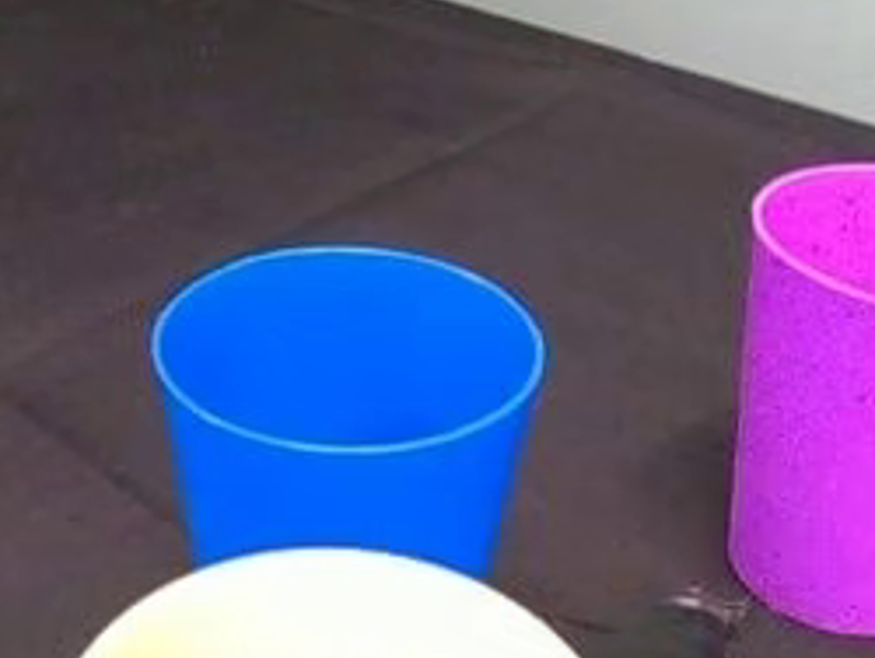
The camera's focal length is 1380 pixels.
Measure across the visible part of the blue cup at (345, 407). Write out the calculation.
True size ~ 5.6 cm
Edges: (167, 401), (530, 415)
Apparent size = sqrt((530 - 167)**2 + (415 - 401)**2) = 363 px
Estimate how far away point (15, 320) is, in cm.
39.4
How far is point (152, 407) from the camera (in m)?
0.356
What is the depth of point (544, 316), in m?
0.394
